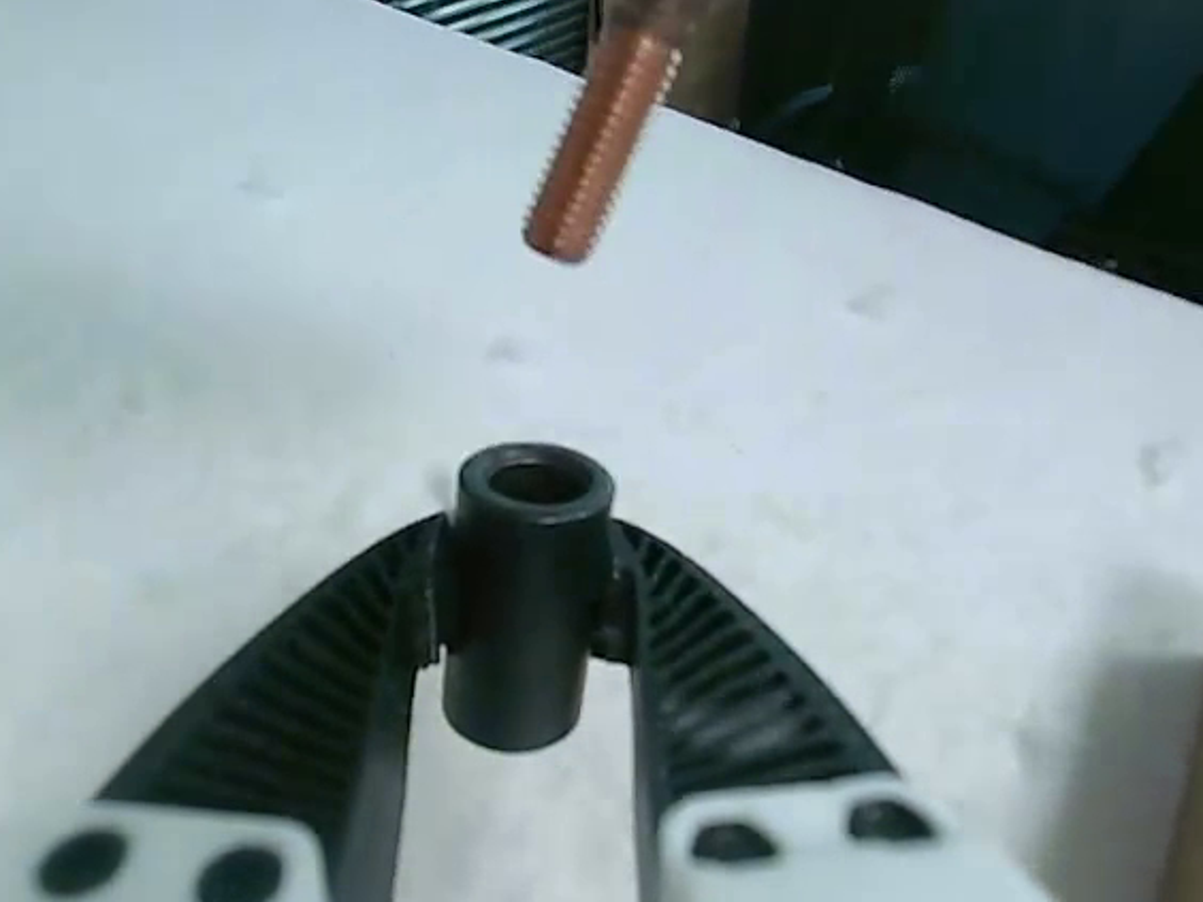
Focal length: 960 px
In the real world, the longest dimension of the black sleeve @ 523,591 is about 4.2 centimetres.
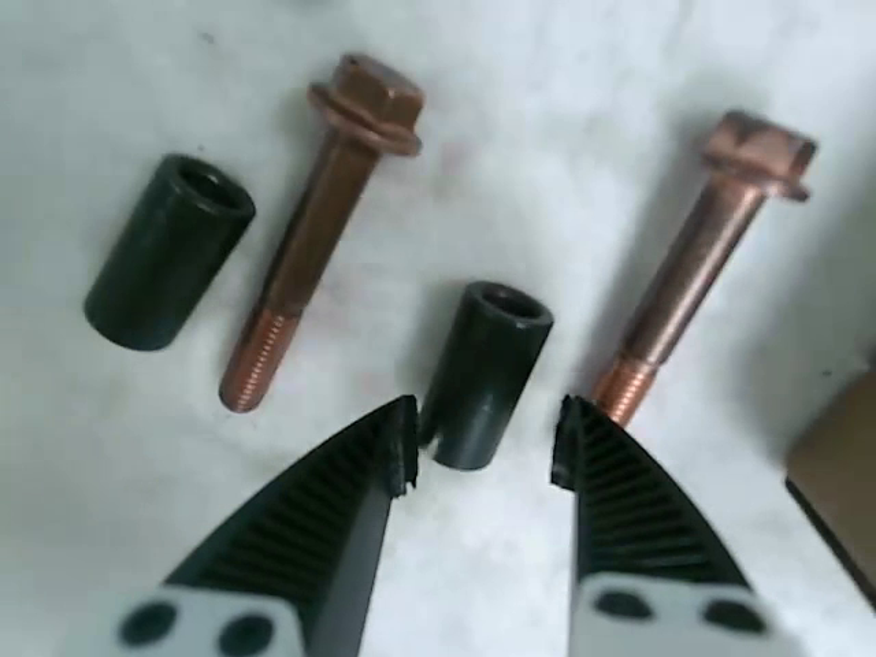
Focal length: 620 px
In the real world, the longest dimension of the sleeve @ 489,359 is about 4.0 centimetres.
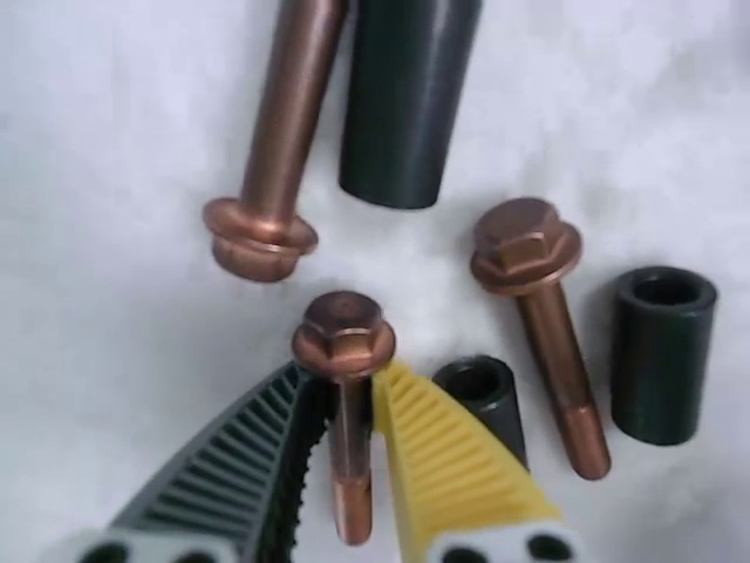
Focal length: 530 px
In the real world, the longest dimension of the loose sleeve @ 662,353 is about 3.9 centimetres.
